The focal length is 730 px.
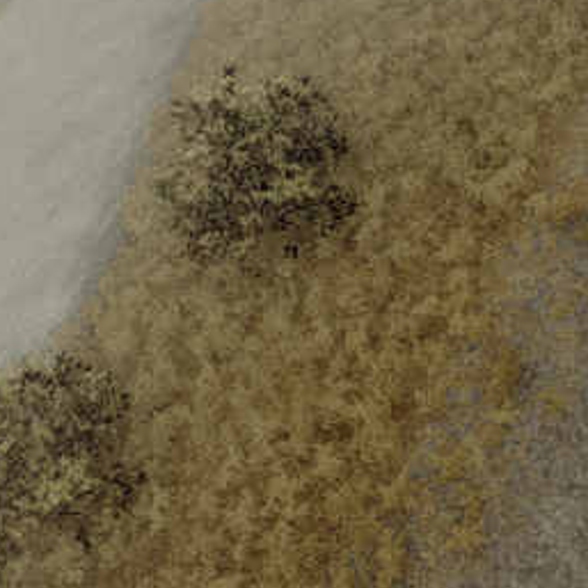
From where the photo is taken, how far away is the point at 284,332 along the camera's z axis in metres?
11.9

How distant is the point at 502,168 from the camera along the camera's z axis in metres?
11.6

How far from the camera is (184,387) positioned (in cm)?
1277

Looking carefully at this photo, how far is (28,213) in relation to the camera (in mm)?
18724

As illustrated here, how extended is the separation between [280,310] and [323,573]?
3886 millimetres

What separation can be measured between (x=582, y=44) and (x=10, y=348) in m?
12.8

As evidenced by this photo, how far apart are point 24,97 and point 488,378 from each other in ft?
59.7

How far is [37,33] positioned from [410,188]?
18.3 m

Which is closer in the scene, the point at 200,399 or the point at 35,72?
the point at 200,399

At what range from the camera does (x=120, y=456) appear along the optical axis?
12.4m

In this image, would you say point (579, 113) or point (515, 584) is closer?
point (515, 584)

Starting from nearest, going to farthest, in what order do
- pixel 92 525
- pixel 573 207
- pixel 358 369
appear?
pixel 573 207 < pixel 358 369 < pixel 92 525

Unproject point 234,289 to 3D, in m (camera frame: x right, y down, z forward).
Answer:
(-1.00, -0.18, 13.19)

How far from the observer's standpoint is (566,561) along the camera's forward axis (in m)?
8.50

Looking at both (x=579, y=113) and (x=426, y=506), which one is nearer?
(x=426, y=506)

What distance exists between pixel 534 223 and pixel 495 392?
2.98m

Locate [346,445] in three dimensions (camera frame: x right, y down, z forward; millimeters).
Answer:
(781, 2001, 10822)

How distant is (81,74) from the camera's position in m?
21.5

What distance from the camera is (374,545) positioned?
9778mm

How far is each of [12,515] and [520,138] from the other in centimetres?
912

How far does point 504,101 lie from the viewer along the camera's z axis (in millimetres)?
11929

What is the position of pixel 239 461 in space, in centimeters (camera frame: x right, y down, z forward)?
(-73, 226, 1127)

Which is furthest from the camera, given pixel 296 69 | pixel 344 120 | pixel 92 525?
pixel 296 69
